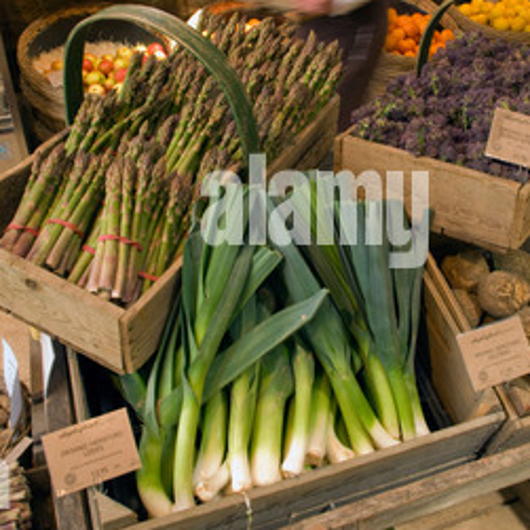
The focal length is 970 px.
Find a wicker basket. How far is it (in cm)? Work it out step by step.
Location: (49, 41)
Edge pixels: (28, 104), (106, 3)
Span in the image = √((106 − 28)² + (104 − 3)²) = 128 px
Real span ≈ 31.9 cm
Depth = focal length × real span / span in the image = 970 × 31.9 / 128 = 241.7 cm
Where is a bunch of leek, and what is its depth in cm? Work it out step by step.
Location: (210, 360)
Edge pixels: (167, 512), (243, 186)
Span in the image = √((243 − 167)² + (512 − 186)²) = 335 px
Real span ≈ 38.5 cm
Depth = focal length × real span / span in the image = 970 × 38.5 / 335 = 111.5 cm
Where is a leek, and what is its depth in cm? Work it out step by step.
Location: (271, 417)
Edge pixels: (262, 484), (281, 345)
Span in the image = √((281 − 262)² + (484 − 345)²) = 140 px
Real span ≈ 16.5 cm
Depth = focal length × real span / span in the image = 970 × 16.5 / 140 = 114.3 cm
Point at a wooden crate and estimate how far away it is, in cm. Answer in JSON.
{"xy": [305, 488], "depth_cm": 105.2}
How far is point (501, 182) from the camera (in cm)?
121.3
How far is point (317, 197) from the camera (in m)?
1.19
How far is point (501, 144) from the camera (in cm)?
124.1
